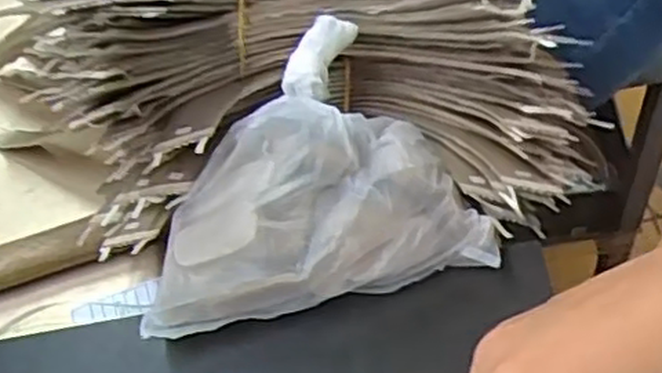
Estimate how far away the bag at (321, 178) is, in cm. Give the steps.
Edge pixels: (167, 234), (498, 234)
Physical size ≈ 15.3 cm
Apparent size = 498 − 167 = 331 px
Focal length ≈ 800 px
Distance from the camera = focal length × physical size / apparent size = 800 × 15.3 / 331 = 37.0 cm
